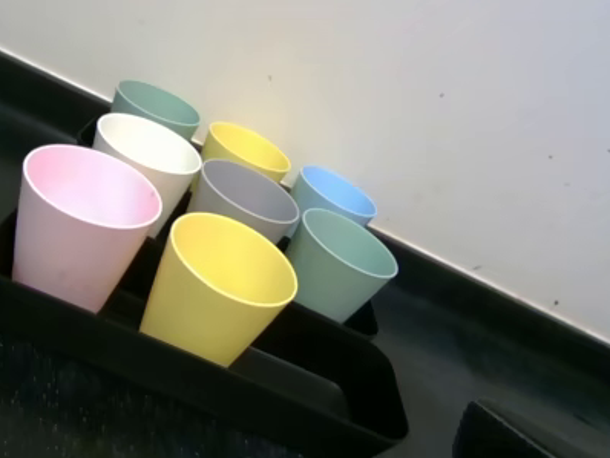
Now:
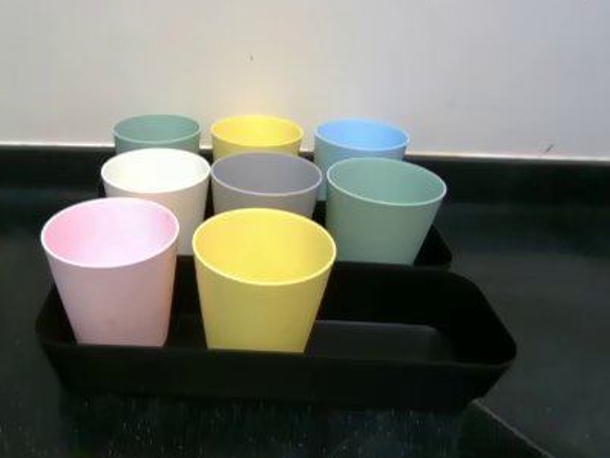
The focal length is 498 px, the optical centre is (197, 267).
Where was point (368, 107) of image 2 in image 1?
[349, 168]
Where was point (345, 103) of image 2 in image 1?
[332, 155]
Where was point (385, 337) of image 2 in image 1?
[297, 381]
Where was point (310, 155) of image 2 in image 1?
[288, 190]
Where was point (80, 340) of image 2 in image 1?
[17, 279]
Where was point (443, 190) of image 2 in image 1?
[394, 271]
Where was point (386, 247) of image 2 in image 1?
[329, 301]
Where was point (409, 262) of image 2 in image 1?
[341, 322]
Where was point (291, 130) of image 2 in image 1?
[281, 160]
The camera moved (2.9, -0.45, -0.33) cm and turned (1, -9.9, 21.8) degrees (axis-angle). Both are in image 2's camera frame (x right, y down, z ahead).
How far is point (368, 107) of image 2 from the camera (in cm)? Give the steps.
Same point in image 1: (349, 168)
Lens distortion: small
Corrected for the turn = (349, 168) rotated by (-1, 9.9, -21.8) degrees = (396, 102)
Parallax in x = 396 − 368 = 28 px
Pixels from centre = 396 − 197 = 199 px
Depth = (focal length × move right − pixels from centre × move ahead) ÷ parallax = (498 × 2.9 − 199 × (-0.33)) ÷ 28 = (1444.2 − (-65.67)) ÷ 28 = 1509.87 ÷ 28 = 53.9 cm
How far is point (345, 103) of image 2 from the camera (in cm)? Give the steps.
Same point in image 1: (332, 155)
Lens distortion: small
Corrected for the turn = (332, 155) rotated by (-1, 9.9, -21.8) degrees = (373, 97)
Parallax in x = 373 − 345 = 28 px
Pixels from centre = 373 − 197 = 176 px
Depth = (focal length × move right − pixels from centre × move ahead) ÷ parallax = (498 × 2.9 − 176 × (-0.33)) ÷ 28 = (1444.2 − (-58.08)) ÷ 28 = 1502.28 ÷ 28 = 53.7 cm
